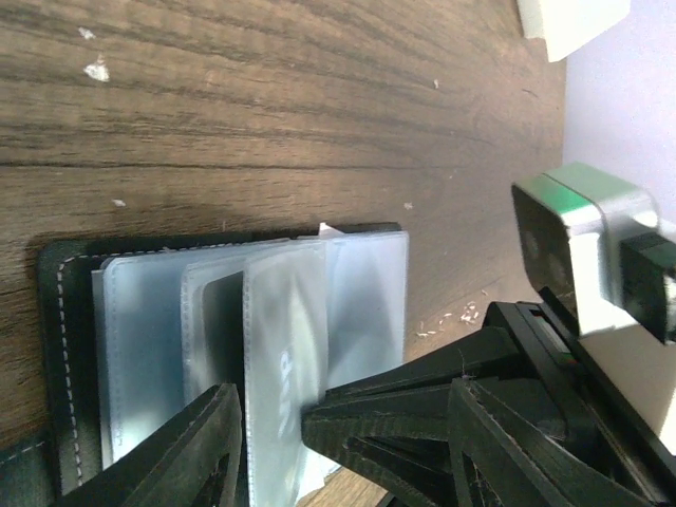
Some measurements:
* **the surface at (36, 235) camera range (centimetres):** 8.8
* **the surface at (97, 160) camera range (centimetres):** 9.7
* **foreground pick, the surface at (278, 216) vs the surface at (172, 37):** surface at (172, 37)
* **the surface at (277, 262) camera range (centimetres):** 12.3
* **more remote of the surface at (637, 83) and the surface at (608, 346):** surface at (637, 83)
